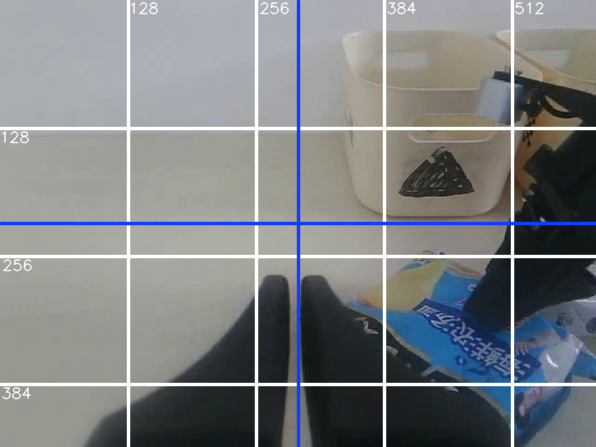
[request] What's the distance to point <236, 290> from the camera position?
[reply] 37.4 cm
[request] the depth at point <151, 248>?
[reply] 42.4 cm
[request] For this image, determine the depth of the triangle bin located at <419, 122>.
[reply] 42.5 cm
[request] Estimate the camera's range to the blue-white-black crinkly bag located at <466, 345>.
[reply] 25.7 cm
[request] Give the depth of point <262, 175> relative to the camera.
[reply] 54.8 cm
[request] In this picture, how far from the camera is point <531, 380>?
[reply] 24.0 cm
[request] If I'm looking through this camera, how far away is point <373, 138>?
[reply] 42.6 cm
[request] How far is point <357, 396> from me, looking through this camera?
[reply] 6.2 cm
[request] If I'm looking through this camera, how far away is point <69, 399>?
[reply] 29.2 cm
